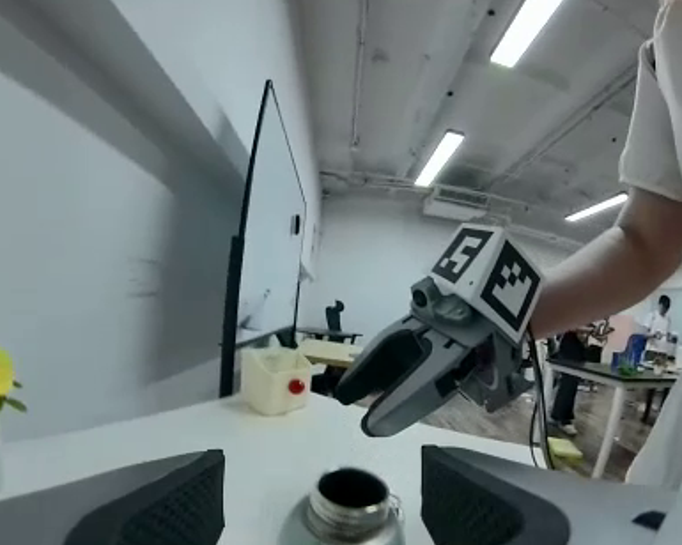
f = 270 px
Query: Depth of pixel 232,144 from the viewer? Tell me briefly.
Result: Pixel 232,144 is at a depth of 95.7 cm.
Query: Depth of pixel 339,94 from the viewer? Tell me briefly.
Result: Pixel 339,94 is at a depth of 267.8 cm.
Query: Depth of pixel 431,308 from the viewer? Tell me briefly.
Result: Pixel 431,308 is at a depth of 23.4 cm.
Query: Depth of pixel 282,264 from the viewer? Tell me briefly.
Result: Pixel 282,264 is at a depth of 133.9 cm.
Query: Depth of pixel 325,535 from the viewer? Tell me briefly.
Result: Pixel 325,535 is at a depth of 8.6 cm.
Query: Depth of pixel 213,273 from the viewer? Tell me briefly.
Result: Pixel 213,273 is at a depth of 120.5 cm.
